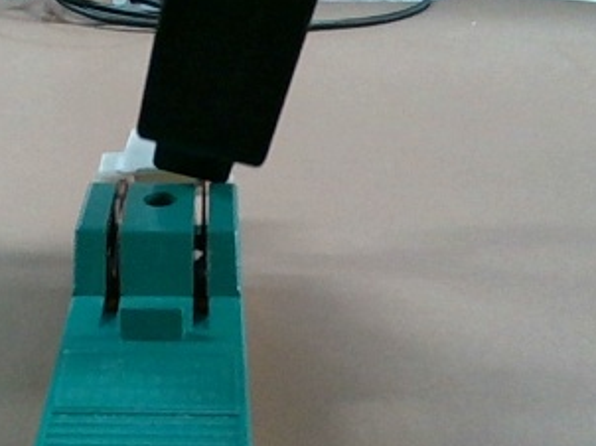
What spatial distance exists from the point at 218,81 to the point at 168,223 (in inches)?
1.44

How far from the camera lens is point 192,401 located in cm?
15.6

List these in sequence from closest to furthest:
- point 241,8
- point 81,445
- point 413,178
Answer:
point 81,445
point 241,8
point 413,178

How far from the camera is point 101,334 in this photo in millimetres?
173

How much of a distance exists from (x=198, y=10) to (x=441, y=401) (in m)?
0.118

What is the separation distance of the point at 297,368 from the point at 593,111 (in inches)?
10.45

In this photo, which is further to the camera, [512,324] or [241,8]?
[512,324]

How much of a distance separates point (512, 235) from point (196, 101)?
153 millimetres

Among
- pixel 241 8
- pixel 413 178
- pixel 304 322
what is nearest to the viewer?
pixel 241 8

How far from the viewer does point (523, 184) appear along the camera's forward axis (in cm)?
33.2

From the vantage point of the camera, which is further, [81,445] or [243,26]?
[243,26]

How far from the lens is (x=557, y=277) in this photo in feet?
0.878

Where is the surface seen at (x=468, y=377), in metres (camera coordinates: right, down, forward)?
(0.047, 0.043, 0.217)

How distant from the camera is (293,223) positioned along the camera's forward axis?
28.9 cm

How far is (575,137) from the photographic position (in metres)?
0.382

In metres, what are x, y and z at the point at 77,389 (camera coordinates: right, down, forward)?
(-0.047, 0.035, 0.156)

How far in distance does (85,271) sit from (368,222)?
0.444 ft

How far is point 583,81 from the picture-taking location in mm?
455

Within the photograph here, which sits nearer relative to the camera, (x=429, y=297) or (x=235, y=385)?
(x=235, y=385)

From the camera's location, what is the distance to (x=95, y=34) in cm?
50.0

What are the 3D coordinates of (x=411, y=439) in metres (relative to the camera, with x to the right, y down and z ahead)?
(0.028, 0.055, 0.194)

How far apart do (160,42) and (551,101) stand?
29.7cm

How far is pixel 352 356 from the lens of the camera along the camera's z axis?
0.729 feet
